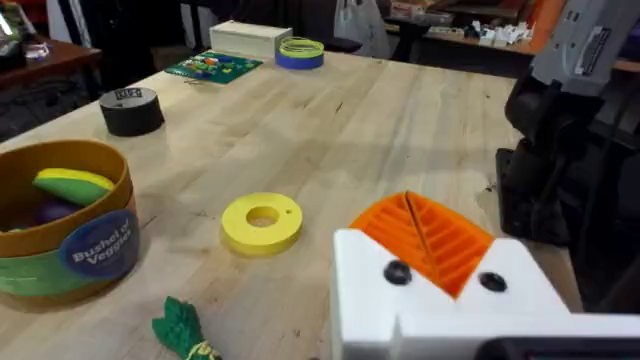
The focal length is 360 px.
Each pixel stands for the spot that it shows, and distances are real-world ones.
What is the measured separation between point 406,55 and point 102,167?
1793 millimetres

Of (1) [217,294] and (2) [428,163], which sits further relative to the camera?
(2) [428,163]

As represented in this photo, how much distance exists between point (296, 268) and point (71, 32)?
260.1cm

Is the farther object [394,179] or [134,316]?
[394,179]

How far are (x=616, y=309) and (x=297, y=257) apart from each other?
0.259 m

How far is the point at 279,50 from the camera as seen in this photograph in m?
0.881

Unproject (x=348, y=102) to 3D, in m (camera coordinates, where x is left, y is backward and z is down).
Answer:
(-0.061, -0.712, -0.159)

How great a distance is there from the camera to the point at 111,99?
1.908ft

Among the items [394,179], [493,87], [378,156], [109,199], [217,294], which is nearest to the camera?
[109,199]

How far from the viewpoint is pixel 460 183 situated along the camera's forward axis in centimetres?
50.0

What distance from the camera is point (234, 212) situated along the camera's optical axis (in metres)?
0.408

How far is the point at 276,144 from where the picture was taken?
570mm

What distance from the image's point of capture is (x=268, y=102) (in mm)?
698

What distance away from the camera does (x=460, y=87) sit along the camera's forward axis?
0.803 meters

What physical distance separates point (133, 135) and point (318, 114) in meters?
0.309

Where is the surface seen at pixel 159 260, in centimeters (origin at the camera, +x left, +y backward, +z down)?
(16.0, -36.9, 7.8)

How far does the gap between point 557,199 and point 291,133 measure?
385 mm

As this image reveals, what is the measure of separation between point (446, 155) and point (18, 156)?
528 millimetres

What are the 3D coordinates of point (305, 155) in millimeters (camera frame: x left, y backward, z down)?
(18, -545, -42)

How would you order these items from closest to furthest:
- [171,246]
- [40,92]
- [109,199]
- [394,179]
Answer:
[109,199], [171,246], [394,179], [40,92]

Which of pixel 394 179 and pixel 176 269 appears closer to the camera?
pixel 176 269

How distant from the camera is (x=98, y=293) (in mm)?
333

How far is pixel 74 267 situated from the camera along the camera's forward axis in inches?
11.63
